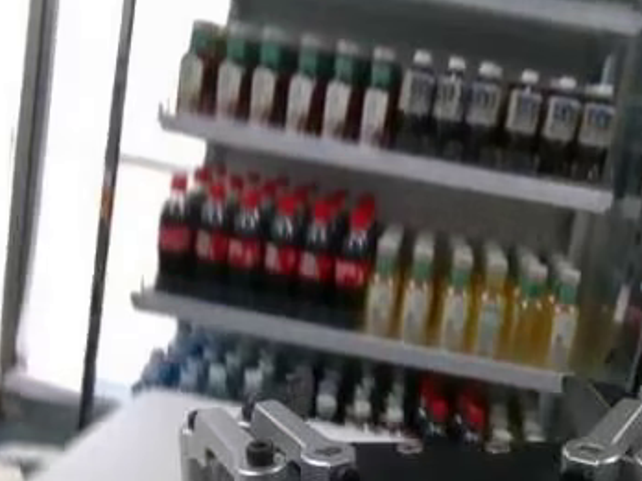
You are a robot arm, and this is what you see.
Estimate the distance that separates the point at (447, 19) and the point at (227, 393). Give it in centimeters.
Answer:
Somewhere around 90.3 centimeters.
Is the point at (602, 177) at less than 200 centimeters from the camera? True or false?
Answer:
True
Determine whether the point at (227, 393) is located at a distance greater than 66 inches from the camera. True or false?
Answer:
False
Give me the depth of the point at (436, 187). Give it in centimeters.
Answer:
Approximately 141.4 centimeters.
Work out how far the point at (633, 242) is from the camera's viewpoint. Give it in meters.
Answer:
That's 0.981 meters.
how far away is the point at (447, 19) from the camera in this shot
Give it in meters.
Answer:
Looks like 1.260 meters.
